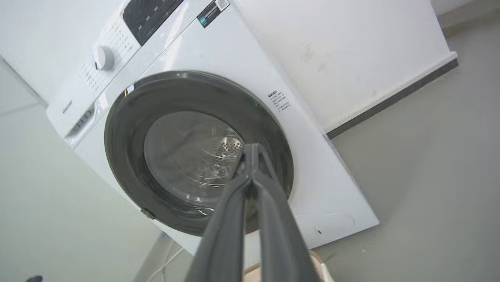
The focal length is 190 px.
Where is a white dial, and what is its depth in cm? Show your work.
Pixel: (103, 54)
Endpoints: (102, 46), (105, 70)
Apparent span = √((105 - 102)² + (70 - 46)²) = 24 px
Actual span ≈ 5.0 cm
Distance = focal length · actual span / apparent span = 190 · 5.0 / 24 = 39.6 cm
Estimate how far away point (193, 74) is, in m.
0.374
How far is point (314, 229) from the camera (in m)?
0.581
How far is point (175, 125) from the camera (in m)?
0.504
